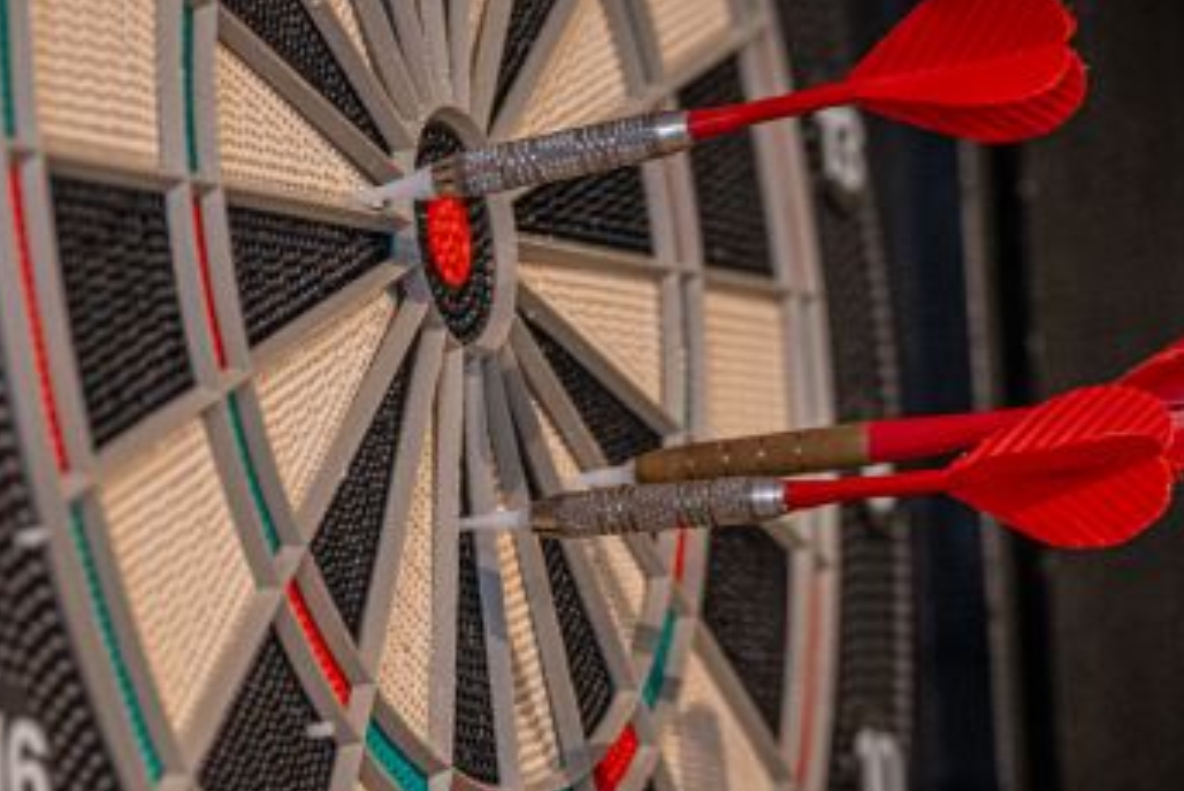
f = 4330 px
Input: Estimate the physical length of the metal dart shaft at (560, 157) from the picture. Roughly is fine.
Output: 5 centimeters
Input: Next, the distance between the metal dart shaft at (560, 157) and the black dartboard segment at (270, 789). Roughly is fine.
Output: 14 centimeters
